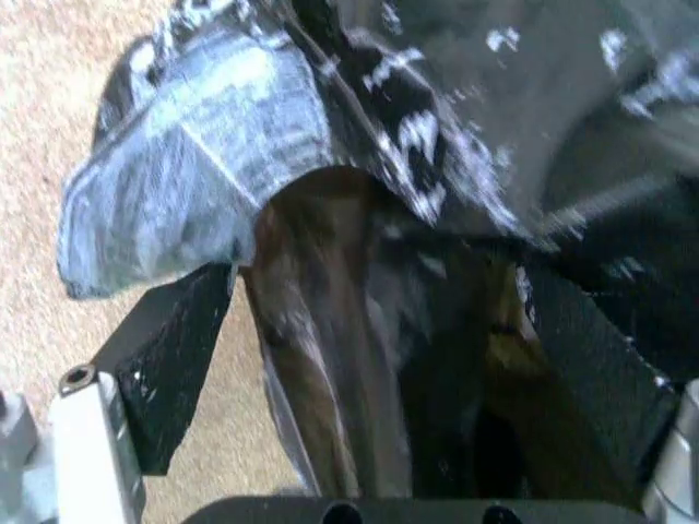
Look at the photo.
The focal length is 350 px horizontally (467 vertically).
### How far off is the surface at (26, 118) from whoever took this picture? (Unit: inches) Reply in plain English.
I'd estimate 13.5 inches.

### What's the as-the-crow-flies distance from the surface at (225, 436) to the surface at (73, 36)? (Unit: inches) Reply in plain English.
roughly 13.9 inches

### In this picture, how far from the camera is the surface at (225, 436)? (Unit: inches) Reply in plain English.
About 13.7 inches.

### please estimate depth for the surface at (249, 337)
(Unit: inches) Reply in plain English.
The camera is 14.7 inches from the surface at (249, 337).

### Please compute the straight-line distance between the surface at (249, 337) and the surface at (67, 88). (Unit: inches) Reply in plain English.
About 10.6 inches, straight-line.

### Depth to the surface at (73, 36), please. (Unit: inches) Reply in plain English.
Somewhere near 14.6 inches.

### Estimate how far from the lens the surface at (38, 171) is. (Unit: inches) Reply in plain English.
Roughly 13.3 inches from the viewpoint.

